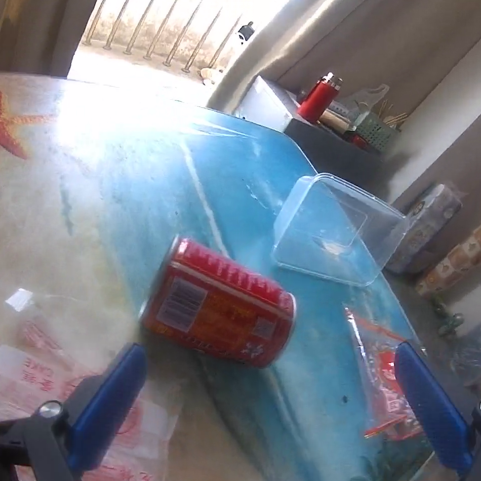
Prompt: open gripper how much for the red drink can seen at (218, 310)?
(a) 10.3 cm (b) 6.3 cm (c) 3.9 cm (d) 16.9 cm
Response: (b)

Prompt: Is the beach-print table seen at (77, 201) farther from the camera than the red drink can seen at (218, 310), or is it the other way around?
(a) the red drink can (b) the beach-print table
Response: (b)

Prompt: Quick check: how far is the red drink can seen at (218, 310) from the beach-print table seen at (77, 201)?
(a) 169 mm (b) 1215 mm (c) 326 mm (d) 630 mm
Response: (a)

